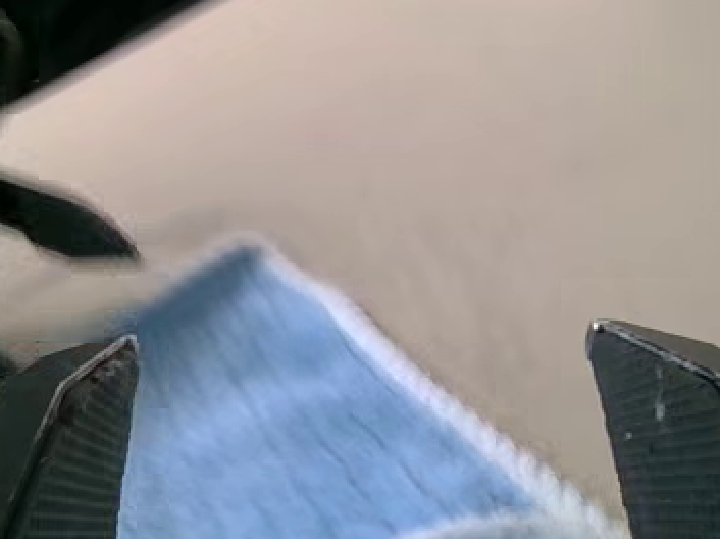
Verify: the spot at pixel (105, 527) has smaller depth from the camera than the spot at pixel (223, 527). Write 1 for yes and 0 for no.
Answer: 1
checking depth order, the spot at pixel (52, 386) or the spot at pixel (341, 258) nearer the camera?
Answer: The spot at pixel (52, 386).
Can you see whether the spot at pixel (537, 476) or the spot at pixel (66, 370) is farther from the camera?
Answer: The spot at pixel (537, 476).
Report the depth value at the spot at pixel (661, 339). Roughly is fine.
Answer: Roughly 9 cm.
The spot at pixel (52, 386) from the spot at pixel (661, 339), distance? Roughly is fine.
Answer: Roughly 7 cm.
